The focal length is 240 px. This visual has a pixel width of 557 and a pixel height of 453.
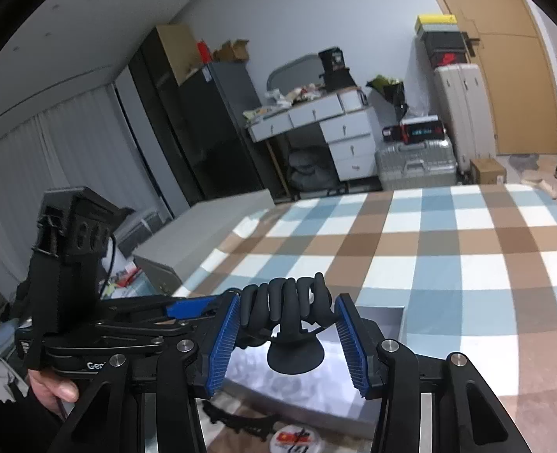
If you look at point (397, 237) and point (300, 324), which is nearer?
point (300, 324)

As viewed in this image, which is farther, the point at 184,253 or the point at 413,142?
the point at 413,142

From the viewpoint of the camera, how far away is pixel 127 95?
92.80 inches

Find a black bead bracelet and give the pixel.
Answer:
[235, 420]

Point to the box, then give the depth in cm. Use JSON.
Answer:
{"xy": [392, 321], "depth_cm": 17.1}

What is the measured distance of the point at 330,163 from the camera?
73.57 inches

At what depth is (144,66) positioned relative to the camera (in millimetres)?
2021

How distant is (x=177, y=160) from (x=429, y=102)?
2624 mm

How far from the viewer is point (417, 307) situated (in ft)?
0.71

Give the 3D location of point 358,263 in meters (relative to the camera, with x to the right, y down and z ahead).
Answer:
(0.115, 0.053, 0.327)

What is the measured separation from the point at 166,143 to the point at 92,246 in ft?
9.37

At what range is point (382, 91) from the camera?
139.7cm

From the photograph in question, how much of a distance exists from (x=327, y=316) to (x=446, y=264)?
0.24m

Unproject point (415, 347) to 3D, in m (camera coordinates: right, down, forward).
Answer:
(0.129, 0.114, 0.178)

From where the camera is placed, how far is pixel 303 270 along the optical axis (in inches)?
14.41

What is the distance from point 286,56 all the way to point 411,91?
1112mm

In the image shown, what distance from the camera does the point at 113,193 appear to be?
2743 mm

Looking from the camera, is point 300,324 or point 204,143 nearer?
point 300,324

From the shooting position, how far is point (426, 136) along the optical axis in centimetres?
104.3
